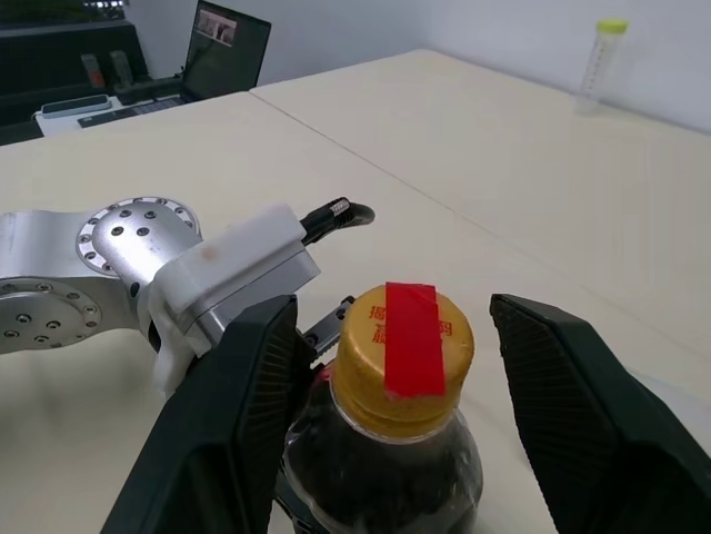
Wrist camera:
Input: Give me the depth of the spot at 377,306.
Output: The spot at 377,306 sits about 3.4 in away.
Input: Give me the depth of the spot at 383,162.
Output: The spot at 383,162 sits about 19.0 in away.
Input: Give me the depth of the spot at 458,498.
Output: The spot at 458,498 sits about 4.1 in away.
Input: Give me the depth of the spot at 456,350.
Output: The spot at 456,350 sits about 3.2 in away.
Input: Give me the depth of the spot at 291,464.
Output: The spot at 291,464 sits about 4.4 in away.
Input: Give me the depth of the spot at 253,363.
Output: The spot at 253,363 sits about 2.7 in away.
